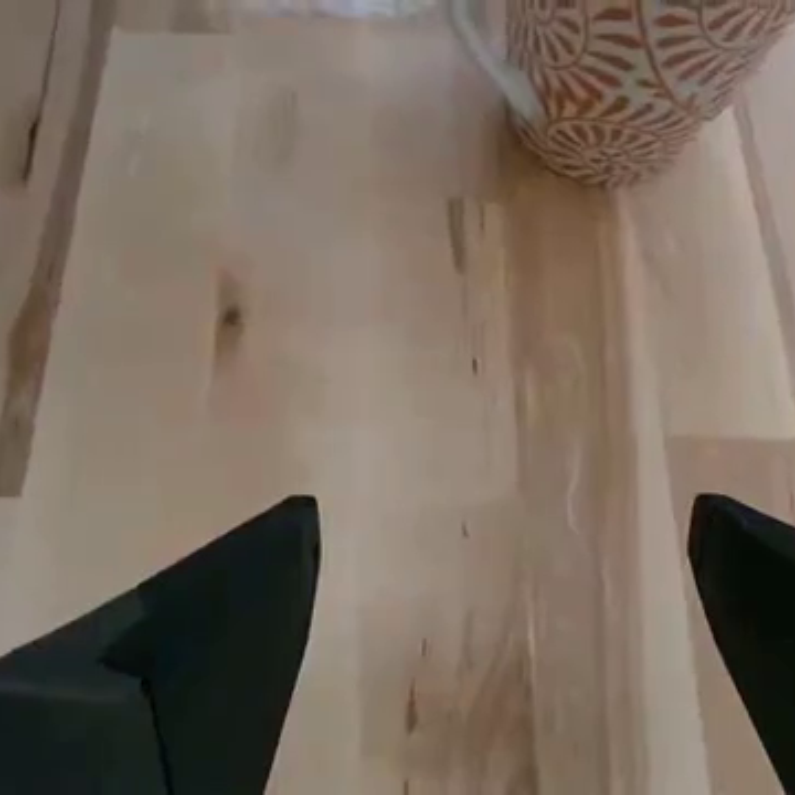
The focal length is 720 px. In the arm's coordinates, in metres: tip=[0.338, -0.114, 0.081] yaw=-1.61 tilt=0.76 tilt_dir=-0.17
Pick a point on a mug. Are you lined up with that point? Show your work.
Mug: at (623, 69)
Going straight down, the gripper lands at: (445, 604)
Error right in the image ≈ 0.039 m
Error up in the image ≈ 0.127 m
Image right, in the arm's axes = (cos(yaw), sin(yaw)) = (cos(-1.61), sin(-1.61)) = (-0.039, -0.999)
Image up, in the arm's axes = (-sin(yaw), cos(yaw)) = (0.999, -0.039)
Move = error right × image right + error up × image up = 0.039 × (-0.039, -0.999) + 0.127 × (0.999, -0.039) = (0.125, -0.044) m
Target = tip + move = (0.338, -0.114) + (0.125, -0.044) = (0.463, -0.158) m
Length of the move = √(0.125² + (-0.044)²) = 0.133 m
Lined up (within 0.02 m)? 0.133 ≥ 0.02, so no
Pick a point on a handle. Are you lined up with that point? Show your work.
Handle: at (511, 80)
Going straight down, the gripper lands at: (445, 604)
Error right in the image ≈ 0.016 m
Error up in the image ≈ 0.150 m
Image right, in the arm's axes = (cos(yaw), sin(yaw)) = (cos(-1.61), sin(-1.61)) = (-0.039, -0.999)
Image up, in the arm's axes = (-sin(yaw), cos(yaw)) = (0.999, -0.039)
Move = error right × image right + error up × image up = 0.016 × (-0.039, -0.999) + 0.150 × (0.999, -0.039) = (0.149, -0.022) m
Target = tip + move = (0.338, -0.114) + (0.149, -0.022) = (0.487, -0.136) m
Length of the move = √(0.149² + (-0.022)²) = 0.151 m
Lined up (within 0.02 m)? 0.151 ≥ 0.02, so no
